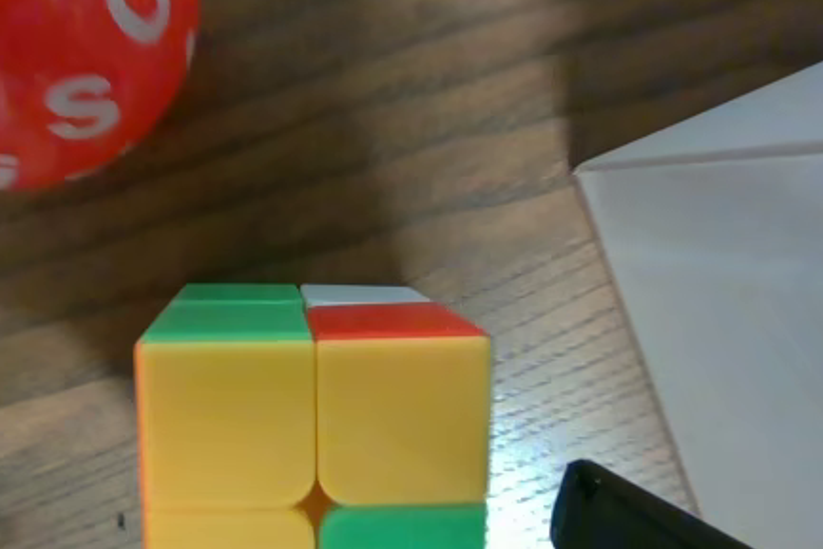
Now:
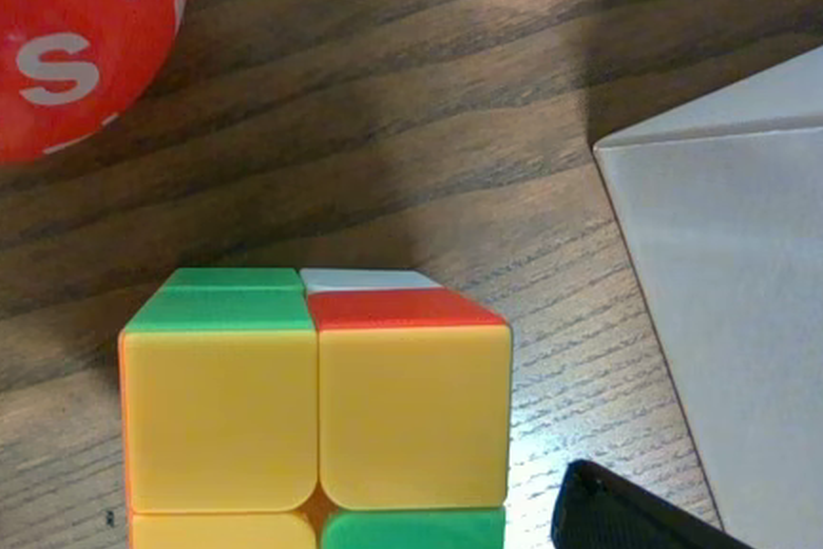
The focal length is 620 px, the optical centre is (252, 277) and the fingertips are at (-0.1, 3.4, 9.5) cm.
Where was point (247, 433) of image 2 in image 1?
[252, 435]
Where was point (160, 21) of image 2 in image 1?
[173, 65]
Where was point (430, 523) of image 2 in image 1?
[419, 519]
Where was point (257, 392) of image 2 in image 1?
[261, 397]
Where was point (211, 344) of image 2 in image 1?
[220, 353]
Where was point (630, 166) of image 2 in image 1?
[606, 189]
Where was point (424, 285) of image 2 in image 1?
[416, 300]
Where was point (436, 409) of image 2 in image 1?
[422, 412]
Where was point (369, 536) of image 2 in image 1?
[364, 531]
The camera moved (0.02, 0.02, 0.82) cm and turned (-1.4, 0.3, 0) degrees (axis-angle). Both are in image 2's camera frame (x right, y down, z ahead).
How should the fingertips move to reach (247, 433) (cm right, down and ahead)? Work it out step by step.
Same point in image 1: (252, 435)
Lens distortion: small
Corrected for the turn = (252, 435) rotated by (1.4, -0.3, 0) degrees = (249, 419)
Parallax in y = 419 − 433 = -14 px
Pixels from centre = 419 − 277 = 142 px
Depth = (focal length × move down − pixels from centre × move ahead) / parallax = (620 × 0.02 − 142 × 0.82) / (-14) = (12.4 − 116.44) / (-14) = -104.04 / (-14) = 7.4 cm
Right of the camera = (x − centre x) × depth / focal length = (247 − 252) × 7.4 / 620 = -0.1 cm
Down from the camera = (y − centre y) × depth / focal length = (433 − 277) × 7.4 / 620 = 1.9 cm
From the fingertips = (right, down, depth) − fingertips = (-0.1, 1.9, 7.4) − (-0.1, 3.4, 9.5) = (0.0, -1.5, -2.1) cm
Between the fingers? no
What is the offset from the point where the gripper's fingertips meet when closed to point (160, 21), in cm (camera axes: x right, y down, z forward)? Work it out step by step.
Same point in image 1: (173, 65)
Lens distortion: small
Corrected for the turn = (173, 65) rotated by (1.4, -0.3, 0) degrees = (169, 48)
Parallax in y = 48 − 21 = 27 px
Pixels from centre = 48 − 277 = -229 px
Depth = (focal length × move down − pixels from centre × move ahead) / parallax = (620 × 0.02 − (-229) × 0.82) / 27 = (12.4 − (-187.78)) / 27 = 200.18 / 27 = 7.4 cm
Right of the camera = (x − centre x) × depth / focal length = (160 − 252) × 7.4 / 620 = -1.1 cm
Down from the camera = (y − centre y) × depth / focal length = (21 − 277) × 7.4 / 620 = -3.1 cm
From the fingertips = (right, down, depth) − fingertips = (-1.1, -3.1, 7.4) − (-0.1, 3.4, 9.5) = (-1.0, -6.5, -2.1) cm
Between the fingers? no
